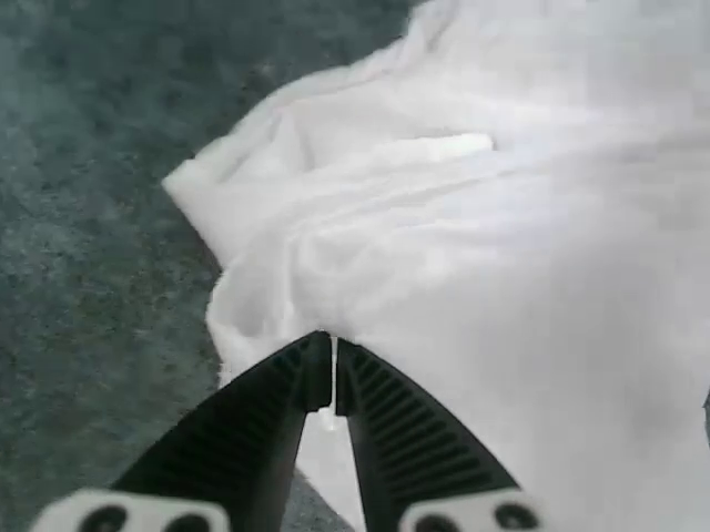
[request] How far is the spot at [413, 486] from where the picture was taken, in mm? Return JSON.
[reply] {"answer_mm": 83}
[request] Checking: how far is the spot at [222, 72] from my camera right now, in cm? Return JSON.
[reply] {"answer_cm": 13.4}
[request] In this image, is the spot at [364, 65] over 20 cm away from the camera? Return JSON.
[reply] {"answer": false}
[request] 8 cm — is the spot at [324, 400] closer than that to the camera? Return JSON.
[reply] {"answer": false}
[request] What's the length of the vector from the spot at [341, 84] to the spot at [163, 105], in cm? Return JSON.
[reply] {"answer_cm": 4.9}
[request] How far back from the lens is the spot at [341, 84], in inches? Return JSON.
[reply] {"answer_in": 5.2}
